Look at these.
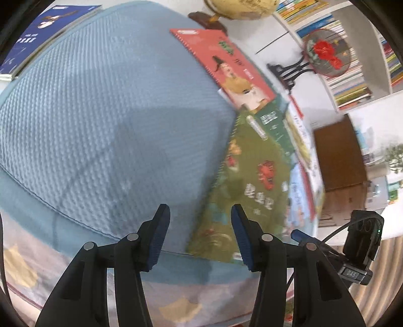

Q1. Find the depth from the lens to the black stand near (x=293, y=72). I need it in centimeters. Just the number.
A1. 43

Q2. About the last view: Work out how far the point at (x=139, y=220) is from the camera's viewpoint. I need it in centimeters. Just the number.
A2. 13

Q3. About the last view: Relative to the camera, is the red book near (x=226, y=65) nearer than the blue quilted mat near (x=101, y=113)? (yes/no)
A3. No

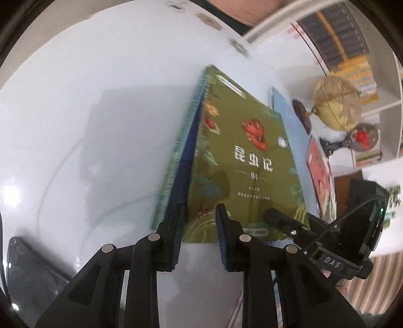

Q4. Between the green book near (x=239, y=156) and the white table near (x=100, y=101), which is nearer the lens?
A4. white table

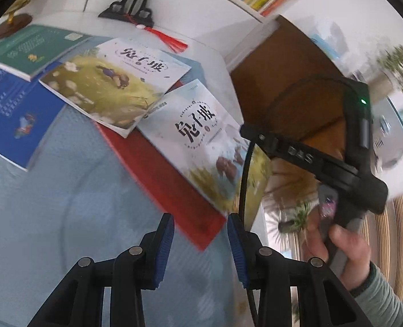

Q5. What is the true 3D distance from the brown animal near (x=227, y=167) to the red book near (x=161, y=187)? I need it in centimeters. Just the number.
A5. 10

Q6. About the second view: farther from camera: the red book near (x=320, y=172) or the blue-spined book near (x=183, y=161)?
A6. red book

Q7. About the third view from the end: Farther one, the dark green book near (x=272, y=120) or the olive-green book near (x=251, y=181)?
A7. dark green book

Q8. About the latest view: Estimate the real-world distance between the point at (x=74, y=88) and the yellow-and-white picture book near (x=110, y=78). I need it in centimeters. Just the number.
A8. 5

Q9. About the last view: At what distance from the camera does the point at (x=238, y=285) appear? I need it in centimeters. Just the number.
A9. 19

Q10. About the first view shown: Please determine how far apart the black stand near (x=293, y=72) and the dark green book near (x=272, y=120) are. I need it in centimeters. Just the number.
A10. 38

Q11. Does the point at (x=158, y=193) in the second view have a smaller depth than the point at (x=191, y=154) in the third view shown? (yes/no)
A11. Yes

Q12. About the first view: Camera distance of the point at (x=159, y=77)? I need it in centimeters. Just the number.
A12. 17

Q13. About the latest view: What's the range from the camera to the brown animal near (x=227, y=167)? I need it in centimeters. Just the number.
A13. 25

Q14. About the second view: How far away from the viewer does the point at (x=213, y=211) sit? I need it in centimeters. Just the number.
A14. 14

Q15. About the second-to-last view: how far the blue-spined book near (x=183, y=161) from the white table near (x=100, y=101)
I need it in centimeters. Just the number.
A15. 10

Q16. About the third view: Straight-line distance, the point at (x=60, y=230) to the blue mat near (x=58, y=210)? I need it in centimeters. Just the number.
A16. 2

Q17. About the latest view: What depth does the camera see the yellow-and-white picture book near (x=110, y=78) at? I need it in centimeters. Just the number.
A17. 20

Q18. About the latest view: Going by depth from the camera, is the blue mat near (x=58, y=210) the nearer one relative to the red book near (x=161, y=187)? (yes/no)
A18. Yes

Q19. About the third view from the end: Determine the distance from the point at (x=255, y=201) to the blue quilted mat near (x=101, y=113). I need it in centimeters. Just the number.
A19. 21

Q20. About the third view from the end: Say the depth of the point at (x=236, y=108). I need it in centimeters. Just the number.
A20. 23

